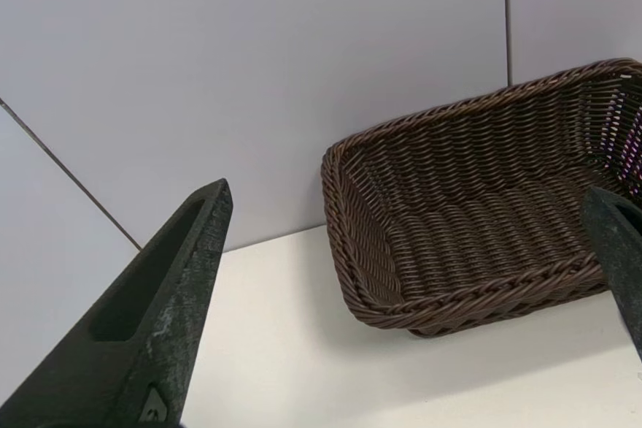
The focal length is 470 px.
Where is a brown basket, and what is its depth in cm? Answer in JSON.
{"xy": [458, 182], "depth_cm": 46.2}
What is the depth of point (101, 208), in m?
0.46
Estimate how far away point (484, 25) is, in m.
0.38
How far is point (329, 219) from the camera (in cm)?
36.8
